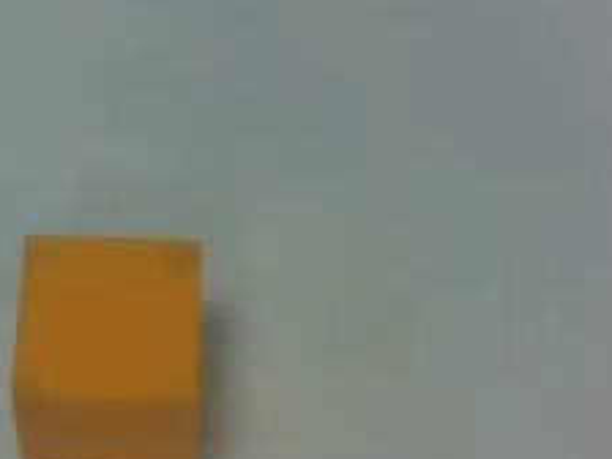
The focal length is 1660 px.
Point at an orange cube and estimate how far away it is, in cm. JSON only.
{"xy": [107, 353], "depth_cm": 35.7}
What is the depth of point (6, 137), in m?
0.439
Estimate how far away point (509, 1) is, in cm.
46.2
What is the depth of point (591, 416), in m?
0.388
